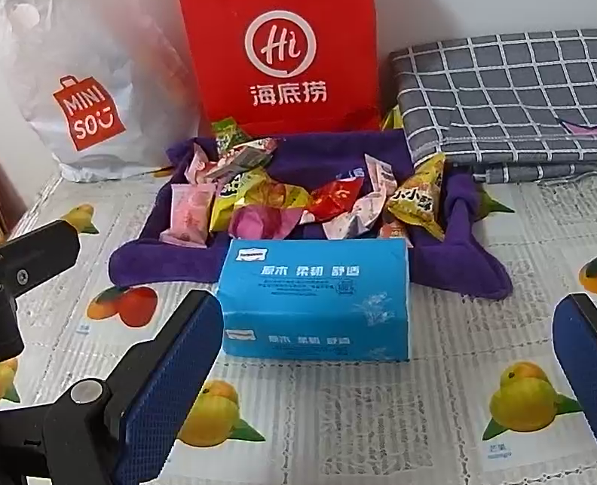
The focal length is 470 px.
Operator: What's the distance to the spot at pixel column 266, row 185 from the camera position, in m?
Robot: 0.475 metres
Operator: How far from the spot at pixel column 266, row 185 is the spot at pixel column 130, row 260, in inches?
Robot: 6.4 inches
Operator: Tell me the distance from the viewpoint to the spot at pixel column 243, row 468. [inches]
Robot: 12.5 inches
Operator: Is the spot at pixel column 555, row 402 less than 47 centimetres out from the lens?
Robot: yes
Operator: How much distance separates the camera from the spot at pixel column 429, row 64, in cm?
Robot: 57.8 centimetres
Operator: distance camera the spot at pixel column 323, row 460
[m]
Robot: 0.312 metres
